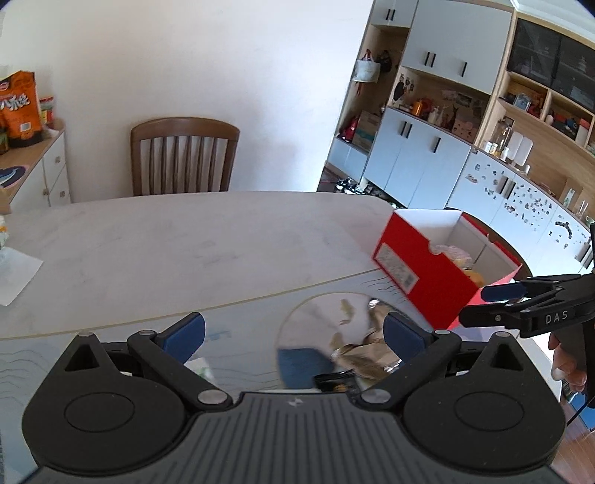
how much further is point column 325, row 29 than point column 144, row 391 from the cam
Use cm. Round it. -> Seen from the camera, point column 325, row 29 lies further off than point column 144, row 391 by about 94 centimetres.
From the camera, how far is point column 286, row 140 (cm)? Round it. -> The distance from the camera to point column 286, row 140 comes out to 130 centimetres.
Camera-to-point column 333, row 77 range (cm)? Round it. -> The distance between the lens and point column 333, row 77 is 119 centimetres.
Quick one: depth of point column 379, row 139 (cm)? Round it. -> Looking through the camera, point column 379, row 139 is about 257 centimetres away.
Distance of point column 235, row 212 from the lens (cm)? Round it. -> From the viewpoint of this photo, point column 235, row 212 is 54 centimetres away.
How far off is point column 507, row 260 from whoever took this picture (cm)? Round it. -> The depth of point column 507, row 260 is 50 centimetres.
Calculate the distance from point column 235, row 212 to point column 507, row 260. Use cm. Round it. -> A straight line from point column 235, row 212 to point column 507, row 260 would be 61 centimetres long.
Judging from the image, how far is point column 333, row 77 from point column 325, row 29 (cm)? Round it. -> The actual distance between point column 333, row 77 and point column 325, row 29 is close to 26 centimetres.
